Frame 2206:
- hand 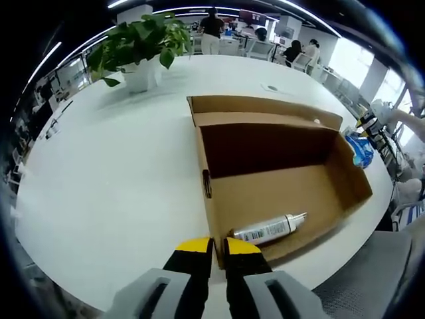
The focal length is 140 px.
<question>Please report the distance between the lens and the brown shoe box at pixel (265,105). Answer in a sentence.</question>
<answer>The camera is 12.1 inches from the brown shoe box at pixel (265,105).</answer>
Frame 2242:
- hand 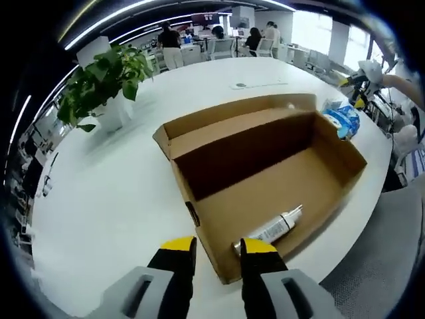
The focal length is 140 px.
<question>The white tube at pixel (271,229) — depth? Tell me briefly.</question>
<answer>Maybe 6.7 inches.</answer>
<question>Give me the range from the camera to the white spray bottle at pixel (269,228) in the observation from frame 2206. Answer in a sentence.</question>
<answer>The white spray bottle at pixel (269,228) in the observation from frame 2206 sits about 6.4 inches away.</answer>
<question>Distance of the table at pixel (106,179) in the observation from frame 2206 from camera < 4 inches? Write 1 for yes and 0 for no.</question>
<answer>0</answer>
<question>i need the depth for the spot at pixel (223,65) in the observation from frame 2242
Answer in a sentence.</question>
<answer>That's 25.6 inches.</answer>
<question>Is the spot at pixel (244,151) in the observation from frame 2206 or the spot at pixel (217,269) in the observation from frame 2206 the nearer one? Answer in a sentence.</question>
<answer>The spot at pixel (217,269) in the observation from frame 2206 is closest.</answer>
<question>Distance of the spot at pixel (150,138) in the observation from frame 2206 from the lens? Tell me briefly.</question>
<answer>Maybe 10.5 inches.</answer>
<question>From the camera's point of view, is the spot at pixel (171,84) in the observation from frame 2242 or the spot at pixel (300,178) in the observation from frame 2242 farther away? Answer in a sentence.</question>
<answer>It's the spot at pixel (171,84) in the observation from frame 2242.</answer>
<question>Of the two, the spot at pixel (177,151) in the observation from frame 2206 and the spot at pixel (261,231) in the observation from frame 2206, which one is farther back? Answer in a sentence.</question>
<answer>The spot at pixel (177,151) in the observation from frame 2206 is farther.</answer>
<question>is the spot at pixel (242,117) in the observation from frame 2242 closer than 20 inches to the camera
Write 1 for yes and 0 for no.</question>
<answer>1</answer>
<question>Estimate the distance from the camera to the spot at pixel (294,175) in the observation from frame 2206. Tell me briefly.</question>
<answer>About 9.6 inches from the camera.</answer>
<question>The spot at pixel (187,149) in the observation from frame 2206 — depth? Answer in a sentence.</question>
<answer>The spot at pixel (187,149) in the observation from frame 2206 sits about 10.1 inches away.</answer>
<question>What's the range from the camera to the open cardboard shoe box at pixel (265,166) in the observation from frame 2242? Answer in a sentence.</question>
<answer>It's about 10.1 inches away.</answer>
